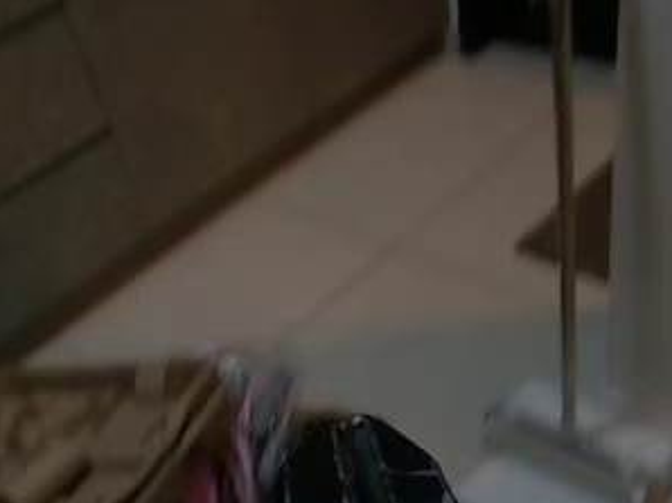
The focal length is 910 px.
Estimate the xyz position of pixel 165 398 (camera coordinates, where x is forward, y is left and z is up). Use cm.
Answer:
(91.7, 17.6, -15.2)

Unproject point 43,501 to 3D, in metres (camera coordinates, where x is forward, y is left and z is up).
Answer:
(0.820, 0.275, -0.236)

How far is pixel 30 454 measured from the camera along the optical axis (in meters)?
0.901

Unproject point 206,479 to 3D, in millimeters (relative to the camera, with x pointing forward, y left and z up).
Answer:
(879, 129, -227)

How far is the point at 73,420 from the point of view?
945mm

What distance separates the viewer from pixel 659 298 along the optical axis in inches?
45.58

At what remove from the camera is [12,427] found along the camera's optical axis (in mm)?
947

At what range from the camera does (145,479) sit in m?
0.804

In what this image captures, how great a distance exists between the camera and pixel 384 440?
95 mm

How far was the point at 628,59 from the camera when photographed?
3.361 ft

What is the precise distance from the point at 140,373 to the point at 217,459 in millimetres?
125

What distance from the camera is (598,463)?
1225 mm

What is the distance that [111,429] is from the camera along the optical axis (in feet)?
3.011
